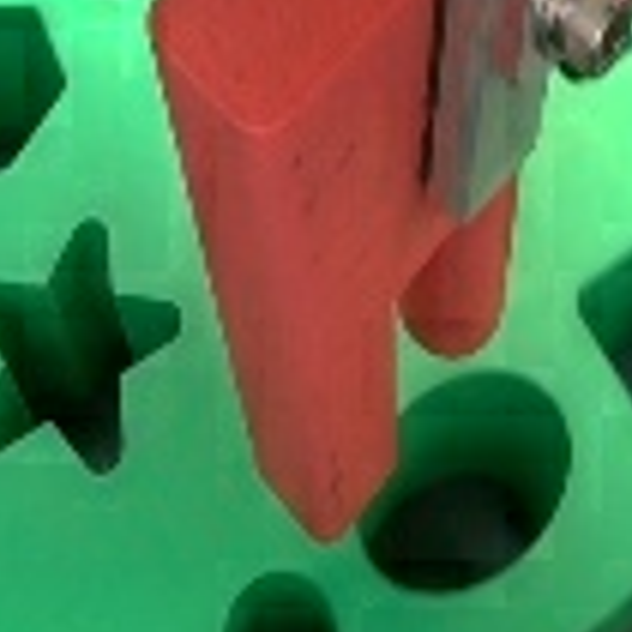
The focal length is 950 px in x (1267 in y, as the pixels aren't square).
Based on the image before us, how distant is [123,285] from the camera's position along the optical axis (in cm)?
24.9

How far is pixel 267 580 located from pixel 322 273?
0.345 feet

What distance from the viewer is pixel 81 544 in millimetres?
223

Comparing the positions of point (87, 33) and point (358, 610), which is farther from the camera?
point (87, 33)

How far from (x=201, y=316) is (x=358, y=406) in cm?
9.0

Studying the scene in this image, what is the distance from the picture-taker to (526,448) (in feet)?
0.837

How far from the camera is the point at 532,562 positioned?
0.219 metres

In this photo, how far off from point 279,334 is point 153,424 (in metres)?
0.105

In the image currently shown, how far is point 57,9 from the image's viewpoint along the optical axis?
0.288m

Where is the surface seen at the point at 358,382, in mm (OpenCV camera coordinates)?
(7, 8, 159)

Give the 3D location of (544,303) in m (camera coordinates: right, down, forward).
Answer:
(0.060, -0.002, 0.245)

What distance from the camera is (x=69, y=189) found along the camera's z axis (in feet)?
0.860

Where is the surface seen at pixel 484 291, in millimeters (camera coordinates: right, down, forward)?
(35, -4, 195)

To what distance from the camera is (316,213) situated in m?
0.123

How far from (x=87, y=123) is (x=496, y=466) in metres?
0.138

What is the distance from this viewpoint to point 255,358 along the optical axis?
151 mm

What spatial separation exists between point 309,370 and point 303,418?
0.040 ft

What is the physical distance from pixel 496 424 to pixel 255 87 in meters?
0.159

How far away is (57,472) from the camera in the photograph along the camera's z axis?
0.230 metres
